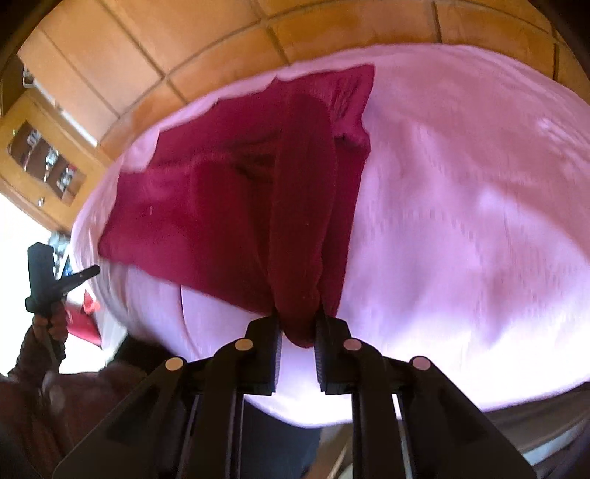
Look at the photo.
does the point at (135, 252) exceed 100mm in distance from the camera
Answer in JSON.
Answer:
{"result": true}
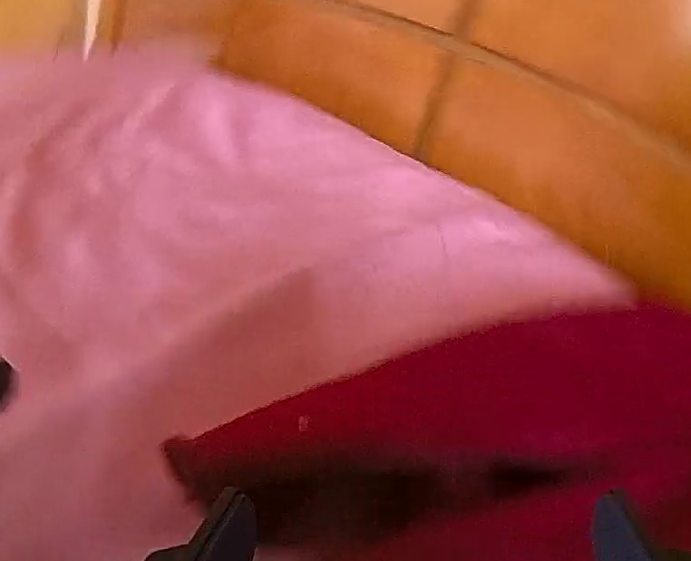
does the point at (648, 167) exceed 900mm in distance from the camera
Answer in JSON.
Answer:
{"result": false}
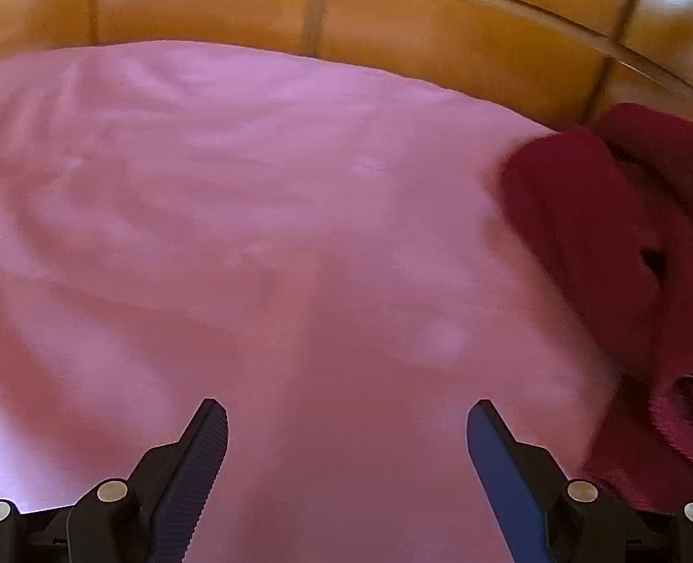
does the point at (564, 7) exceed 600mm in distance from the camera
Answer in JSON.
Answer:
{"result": false}
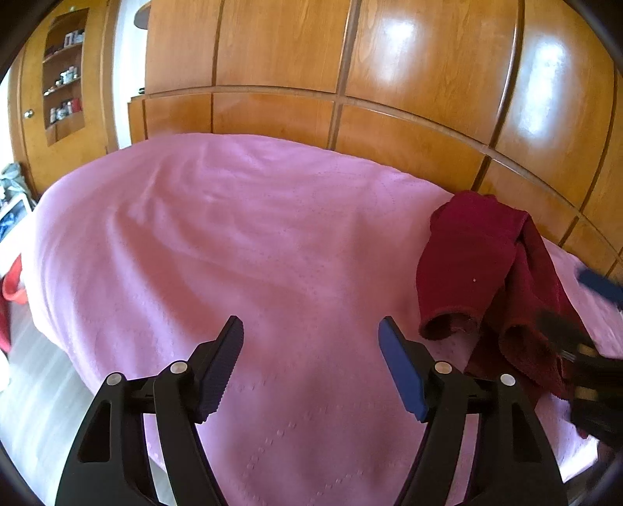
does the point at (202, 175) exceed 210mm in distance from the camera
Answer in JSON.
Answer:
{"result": true}
